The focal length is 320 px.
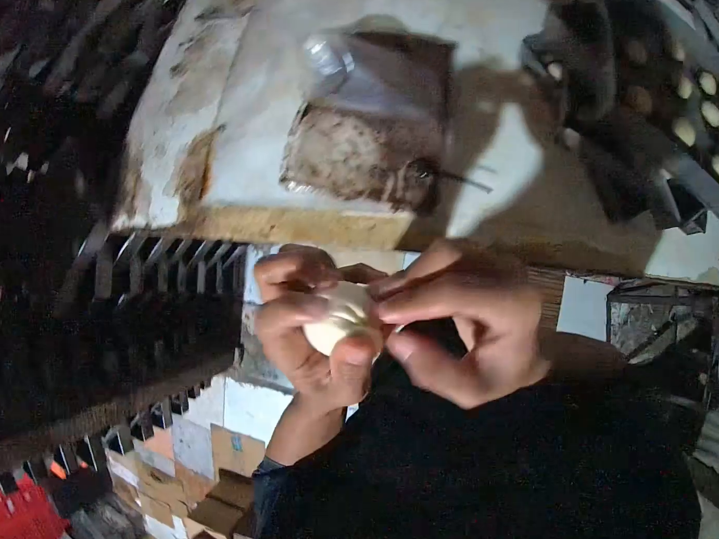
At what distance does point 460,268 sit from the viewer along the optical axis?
0.160 m

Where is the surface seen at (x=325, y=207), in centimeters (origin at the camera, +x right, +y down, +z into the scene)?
(-5.9, -10.7, 54.4)

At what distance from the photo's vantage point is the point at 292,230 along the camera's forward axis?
55.8 centimetres

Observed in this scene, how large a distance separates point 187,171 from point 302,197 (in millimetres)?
283

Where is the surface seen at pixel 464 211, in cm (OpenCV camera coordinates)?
(18.1, -10.0, 52.4)

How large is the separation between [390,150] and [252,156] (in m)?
0.262

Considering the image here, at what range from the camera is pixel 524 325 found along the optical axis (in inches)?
6.13

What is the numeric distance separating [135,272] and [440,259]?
96.7 centimetres

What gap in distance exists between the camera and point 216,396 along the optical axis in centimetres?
154.8

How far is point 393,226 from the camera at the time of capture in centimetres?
53.8

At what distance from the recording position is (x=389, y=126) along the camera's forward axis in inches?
21.08

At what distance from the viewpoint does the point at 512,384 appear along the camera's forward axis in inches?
6.72

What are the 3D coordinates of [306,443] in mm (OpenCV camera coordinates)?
(-56, 188, 305)

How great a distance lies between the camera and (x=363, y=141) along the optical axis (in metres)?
0.542

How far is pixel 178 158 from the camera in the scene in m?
0.592

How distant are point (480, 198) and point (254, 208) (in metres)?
0.406

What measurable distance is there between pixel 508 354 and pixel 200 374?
1.610 metres
